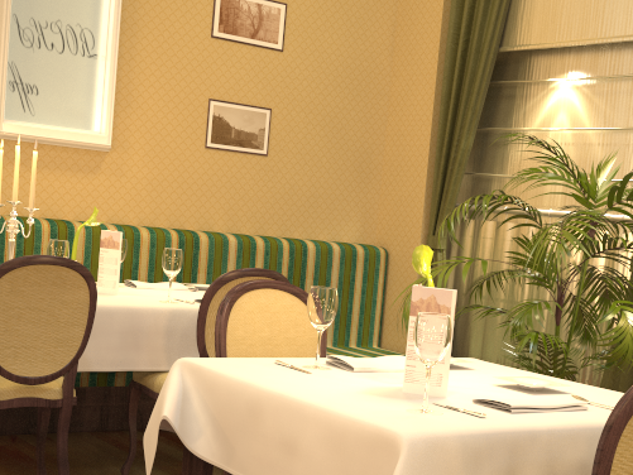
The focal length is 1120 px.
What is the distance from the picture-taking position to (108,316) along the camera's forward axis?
452 centimetres

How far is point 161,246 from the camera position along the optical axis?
651 cm

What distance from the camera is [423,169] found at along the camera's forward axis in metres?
7.23

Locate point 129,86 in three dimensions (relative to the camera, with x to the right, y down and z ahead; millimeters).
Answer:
(-1055, -851, 6545)

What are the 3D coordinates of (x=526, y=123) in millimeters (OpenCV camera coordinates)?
(1278, -696, 6811)

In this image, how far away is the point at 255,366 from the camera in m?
3.06

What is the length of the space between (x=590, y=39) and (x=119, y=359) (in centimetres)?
331

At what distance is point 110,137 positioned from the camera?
6.41 meters

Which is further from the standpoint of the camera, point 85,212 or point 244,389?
point 85,212

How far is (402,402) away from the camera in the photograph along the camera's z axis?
2664 mm

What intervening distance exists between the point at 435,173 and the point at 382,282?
0.83 m

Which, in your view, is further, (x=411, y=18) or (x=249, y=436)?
(x=411, y=18)

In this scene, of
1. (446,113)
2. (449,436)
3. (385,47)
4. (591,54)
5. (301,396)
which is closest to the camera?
(449,436)

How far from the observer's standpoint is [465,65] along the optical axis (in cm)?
701

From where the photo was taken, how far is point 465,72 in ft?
23.0

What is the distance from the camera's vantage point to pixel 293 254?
23.0 feet

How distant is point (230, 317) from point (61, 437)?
3.26 feet

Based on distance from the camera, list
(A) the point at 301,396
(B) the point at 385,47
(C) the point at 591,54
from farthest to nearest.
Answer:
1. (B) the point at 385,47
2. (C) the point at 591,54
3. (A) the point at 301,396

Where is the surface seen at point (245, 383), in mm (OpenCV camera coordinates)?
(-177, 366, 2809)

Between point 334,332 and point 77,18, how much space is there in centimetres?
245

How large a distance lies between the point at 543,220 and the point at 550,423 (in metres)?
4.19

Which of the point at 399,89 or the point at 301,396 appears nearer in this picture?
the point at 301,396

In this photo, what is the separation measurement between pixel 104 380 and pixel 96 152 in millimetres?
1437
